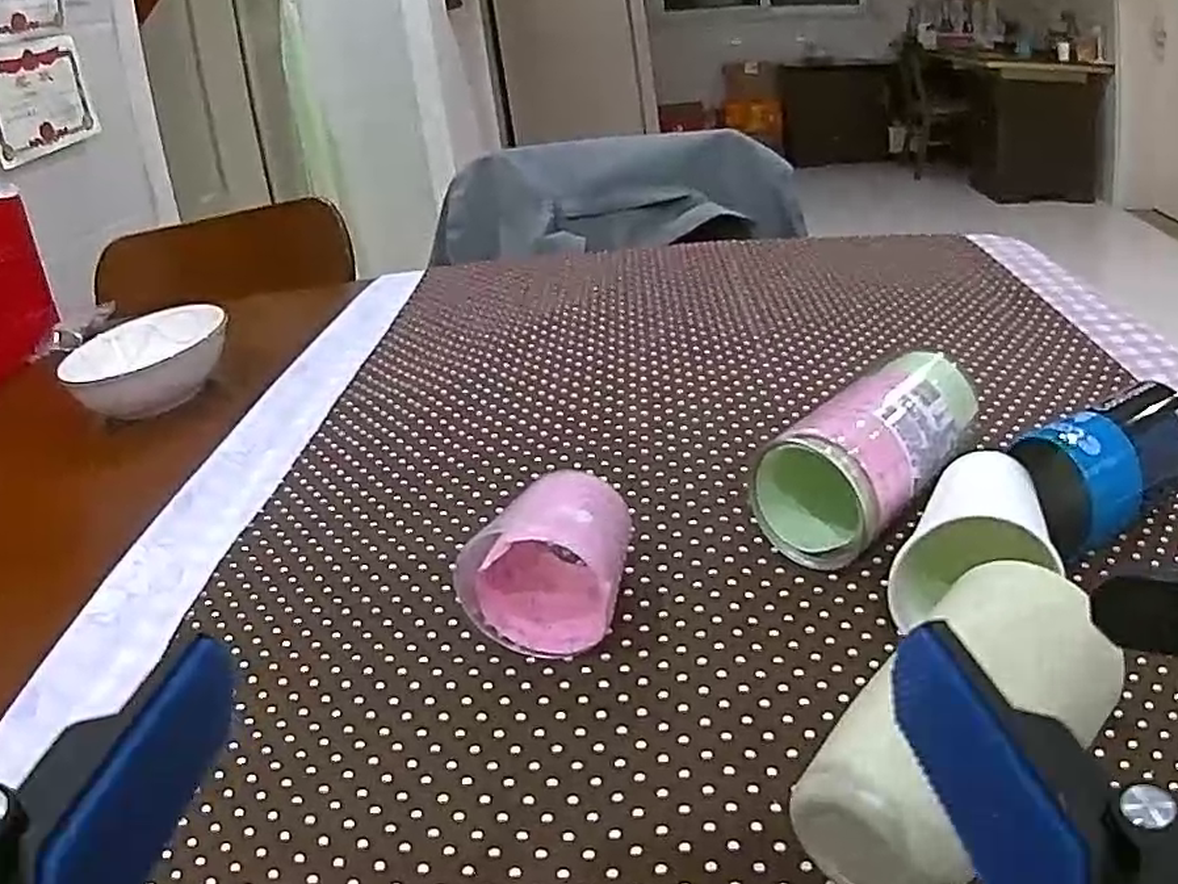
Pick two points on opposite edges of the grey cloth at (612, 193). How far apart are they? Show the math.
Actual size ≈ 48.5 cm
Opposite edges: (443, 207), (792, 180)
Apparent size = √((792 − 443)² + (207 − 180)²) = 350 px
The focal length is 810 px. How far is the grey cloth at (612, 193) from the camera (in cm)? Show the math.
Depth = focal length × actual size ÷ apparent size = 810 × 48.5 ÷ 350 = 112.2 cm
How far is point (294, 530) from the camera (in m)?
0.455
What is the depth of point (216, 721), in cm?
10.1
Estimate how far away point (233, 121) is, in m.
2.226
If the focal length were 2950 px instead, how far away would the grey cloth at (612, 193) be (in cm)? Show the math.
Depth = focal length × actual size ÷ apparent size = 2950 × 48.5 ÷ 350 = 408.8 cm
